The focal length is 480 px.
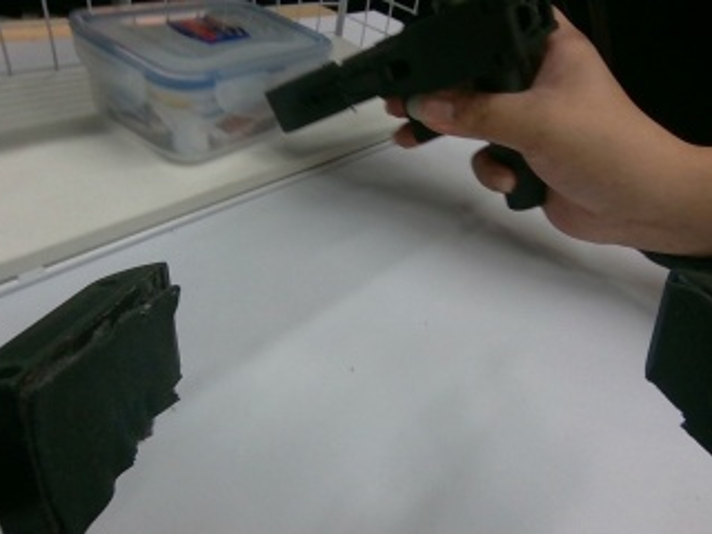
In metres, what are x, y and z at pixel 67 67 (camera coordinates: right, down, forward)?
(-0.186, -0.129, 0.314)

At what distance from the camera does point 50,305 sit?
194 millimetres

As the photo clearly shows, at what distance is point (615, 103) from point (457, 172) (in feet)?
0.460

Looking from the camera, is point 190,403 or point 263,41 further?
point 263,41

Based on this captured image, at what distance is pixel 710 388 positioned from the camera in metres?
0.076

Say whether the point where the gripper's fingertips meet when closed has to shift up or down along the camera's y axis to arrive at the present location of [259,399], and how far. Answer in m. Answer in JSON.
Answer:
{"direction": "down", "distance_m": 0.042}

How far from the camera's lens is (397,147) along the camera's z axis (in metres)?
0.353

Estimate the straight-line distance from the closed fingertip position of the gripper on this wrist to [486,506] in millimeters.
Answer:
97

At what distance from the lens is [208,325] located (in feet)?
0.660

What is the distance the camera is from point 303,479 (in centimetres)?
16.1

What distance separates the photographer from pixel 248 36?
275mm

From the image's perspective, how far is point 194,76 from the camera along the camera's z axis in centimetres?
22.7

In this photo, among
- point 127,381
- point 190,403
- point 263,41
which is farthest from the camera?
point 263,41

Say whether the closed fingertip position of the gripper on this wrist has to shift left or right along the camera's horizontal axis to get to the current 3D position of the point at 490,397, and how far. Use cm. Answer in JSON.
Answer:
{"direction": "right", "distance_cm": 4.4}

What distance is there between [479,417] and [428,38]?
0.157 m

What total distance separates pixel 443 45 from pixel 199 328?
155mm

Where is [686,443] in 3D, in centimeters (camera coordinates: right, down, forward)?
(14.1, 7.5, 20.1)

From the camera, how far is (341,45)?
44.6cm

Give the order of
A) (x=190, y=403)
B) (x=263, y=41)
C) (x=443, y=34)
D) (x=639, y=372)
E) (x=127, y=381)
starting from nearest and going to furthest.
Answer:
(x=127, y=381) → (x=190, y=403) → (x=443, y=34) → (x=639, y=372) → (x=263, y=41)

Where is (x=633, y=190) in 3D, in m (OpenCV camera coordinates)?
(0.124, -0.034, 0.213)

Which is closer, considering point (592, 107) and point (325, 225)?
point (592, 107)

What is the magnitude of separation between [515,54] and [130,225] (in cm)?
18.4

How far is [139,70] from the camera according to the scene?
0.751 feet

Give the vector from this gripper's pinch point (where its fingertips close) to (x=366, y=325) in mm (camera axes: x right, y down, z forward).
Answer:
(-8, 19, 104)

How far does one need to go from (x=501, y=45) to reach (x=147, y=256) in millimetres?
180

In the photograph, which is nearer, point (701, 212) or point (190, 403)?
point (190, 403)

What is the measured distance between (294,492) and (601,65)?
0.723 feet
